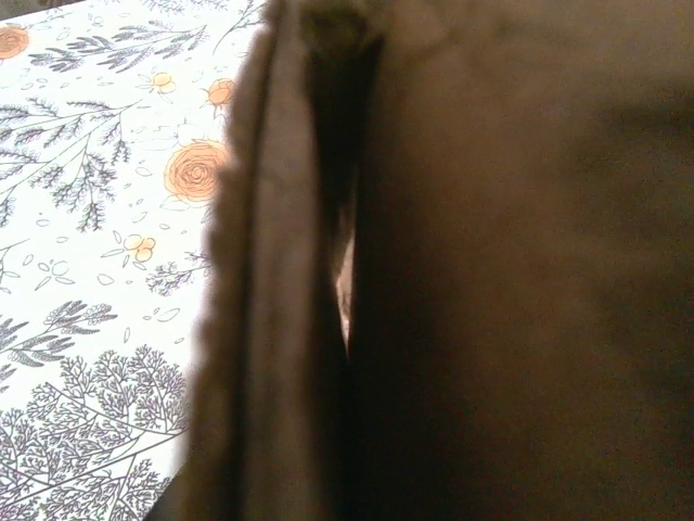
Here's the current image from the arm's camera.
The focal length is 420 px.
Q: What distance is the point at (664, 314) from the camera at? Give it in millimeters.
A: 193
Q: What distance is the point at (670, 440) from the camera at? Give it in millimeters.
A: 173
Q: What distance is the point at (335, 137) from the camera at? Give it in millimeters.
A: 240
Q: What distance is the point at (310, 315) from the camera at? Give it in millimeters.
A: 178
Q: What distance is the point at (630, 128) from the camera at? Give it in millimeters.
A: 221
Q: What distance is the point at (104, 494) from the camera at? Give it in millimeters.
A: 179
